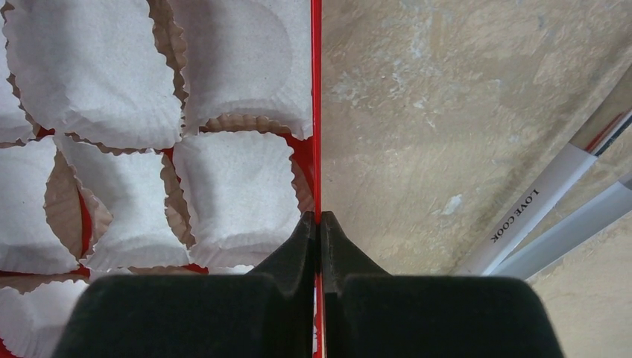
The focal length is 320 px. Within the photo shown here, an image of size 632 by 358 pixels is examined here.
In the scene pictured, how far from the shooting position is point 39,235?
173mm

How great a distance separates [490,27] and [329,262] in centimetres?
14.5

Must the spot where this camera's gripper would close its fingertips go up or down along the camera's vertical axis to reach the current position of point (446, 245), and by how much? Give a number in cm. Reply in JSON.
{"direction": "down", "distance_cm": 2.6}

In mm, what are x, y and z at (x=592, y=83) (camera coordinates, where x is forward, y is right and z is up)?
(173, 146, 55)

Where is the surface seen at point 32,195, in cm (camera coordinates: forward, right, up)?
(16.3, -14.8, -0.5)

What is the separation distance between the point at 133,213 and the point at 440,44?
18.3 centimetres

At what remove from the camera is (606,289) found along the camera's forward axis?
0.242m

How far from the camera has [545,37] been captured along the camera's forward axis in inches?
6.36

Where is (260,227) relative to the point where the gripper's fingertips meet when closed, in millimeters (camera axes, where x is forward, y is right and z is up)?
(26, -32, -8)

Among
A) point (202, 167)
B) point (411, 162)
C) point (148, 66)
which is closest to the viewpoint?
point (148, 66)

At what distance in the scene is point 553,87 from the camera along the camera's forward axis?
0.566ft

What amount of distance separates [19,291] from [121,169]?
9.5 cm

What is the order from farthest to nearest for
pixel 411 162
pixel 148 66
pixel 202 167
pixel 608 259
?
pixel 608 259 > pixel 411 162 > pixel 202 167 > pixel 148 66

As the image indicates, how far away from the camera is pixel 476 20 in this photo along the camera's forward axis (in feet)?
0.512

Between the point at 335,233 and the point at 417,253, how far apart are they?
12.4cm

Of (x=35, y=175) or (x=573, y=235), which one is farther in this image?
(x=573, y=235)

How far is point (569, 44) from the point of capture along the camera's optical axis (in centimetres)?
16.4

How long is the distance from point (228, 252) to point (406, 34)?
148 millimetres

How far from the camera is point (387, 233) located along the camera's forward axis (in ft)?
0.684

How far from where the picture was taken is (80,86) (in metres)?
0.147

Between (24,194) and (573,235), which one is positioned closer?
(24,194)

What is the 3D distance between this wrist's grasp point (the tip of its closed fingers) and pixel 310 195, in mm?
23

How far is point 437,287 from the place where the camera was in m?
0.034

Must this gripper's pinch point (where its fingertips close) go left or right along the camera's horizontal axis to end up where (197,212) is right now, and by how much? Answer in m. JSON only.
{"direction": "left", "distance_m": 0.067}

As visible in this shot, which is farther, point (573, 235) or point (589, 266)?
point (589, 266)

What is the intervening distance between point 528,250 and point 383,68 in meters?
0.153

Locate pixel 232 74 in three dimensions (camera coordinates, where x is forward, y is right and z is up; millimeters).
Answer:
(147, -41, 50)
